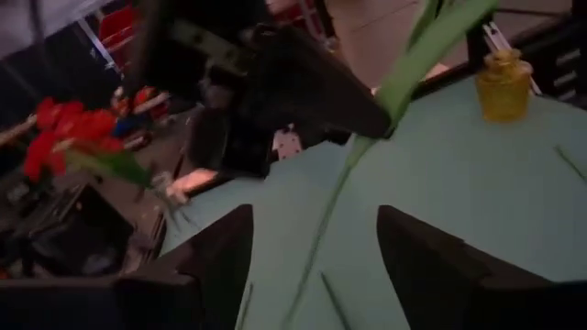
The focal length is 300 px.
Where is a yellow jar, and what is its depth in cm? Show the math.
Pixel: (504, 78)
Edges: (503, 50), (503, 122)
Size in pixels = 122 - 50 = 72 px
Physical size ≈ 10.9 cm
Depth = focal length · physical size / size in pixels = 300 · 10.9 / 72 = 45.4 cm
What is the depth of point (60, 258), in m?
2.027
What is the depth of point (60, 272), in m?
2.115
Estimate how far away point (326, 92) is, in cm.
15.8
